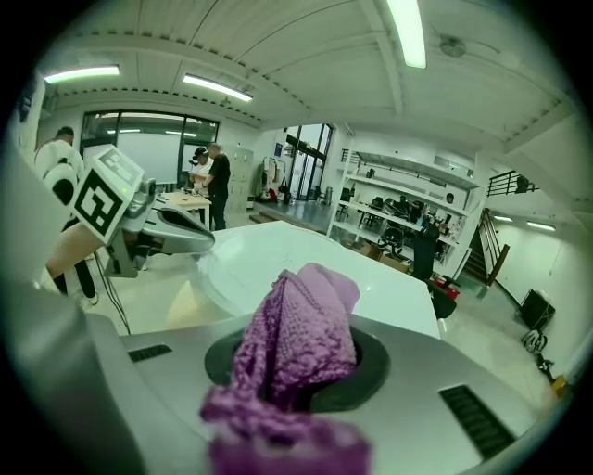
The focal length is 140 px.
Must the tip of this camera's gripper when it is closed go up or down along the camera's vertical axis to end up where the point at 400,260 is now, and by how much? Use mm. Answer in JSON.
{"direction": "down", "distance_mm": 242}

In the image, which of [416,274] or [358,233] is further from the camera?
[358,233]

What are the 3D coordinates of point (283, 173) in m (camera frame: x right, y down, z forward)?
(-0.601, -2.393, 4.723)

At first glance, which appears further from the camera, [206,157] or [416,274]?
[206,157]

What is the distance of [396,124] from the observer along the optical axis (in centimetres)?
179.7

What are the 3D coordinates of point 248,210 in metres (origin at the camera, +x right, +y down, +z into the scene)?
(-1.700, -0.981, 4.449)

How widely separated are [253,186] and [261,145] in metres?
1.38

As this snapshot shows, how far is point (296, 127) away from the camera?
4.83 m

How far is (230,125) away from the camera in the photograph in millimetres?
3013

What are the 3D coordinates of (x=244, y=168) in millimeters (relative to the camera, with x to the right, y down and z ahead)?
(-1547, -1981, 3492)

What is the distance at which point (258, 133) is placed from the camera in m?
3.69

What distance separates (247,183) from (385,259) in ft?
12.84

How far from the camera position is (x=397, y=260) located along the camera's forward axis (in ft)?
5.74

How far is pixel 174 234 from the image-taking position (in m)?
0.14

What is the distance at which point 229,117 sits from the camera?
2.82m

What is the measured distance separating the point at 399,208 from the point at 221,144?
4.43 m

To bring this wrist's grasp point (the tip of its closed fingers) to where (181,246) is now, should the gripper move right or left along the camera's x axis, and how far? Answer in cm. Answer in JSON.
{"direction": "left", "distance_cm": 15.1}

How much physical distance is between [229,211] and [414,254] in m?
4.19

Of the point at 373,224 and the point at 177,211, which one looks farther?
the point at 373,224

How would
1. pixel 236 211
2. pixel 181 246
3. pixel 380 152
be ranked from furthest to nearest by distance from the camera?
pixel 236 211, pixel 380 152, pixel 181 246

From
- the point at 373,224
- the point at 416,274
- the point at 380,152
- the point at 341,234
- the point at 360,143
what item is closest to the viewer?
the point at 416,274

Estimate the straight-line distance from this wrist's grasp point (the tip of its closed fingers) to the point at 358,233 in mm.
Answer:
2100

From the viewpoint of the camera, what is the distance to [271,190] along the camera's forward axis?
467.9 cm

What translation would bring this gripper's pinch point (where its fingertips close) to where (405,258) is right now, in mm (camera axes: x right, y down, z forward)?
(1527, 217, 1620)

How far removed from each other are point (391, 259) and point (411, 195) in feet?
3.25

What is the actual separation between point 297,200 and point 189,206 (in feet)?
17.74

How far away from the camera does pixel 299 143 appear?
5276 mm
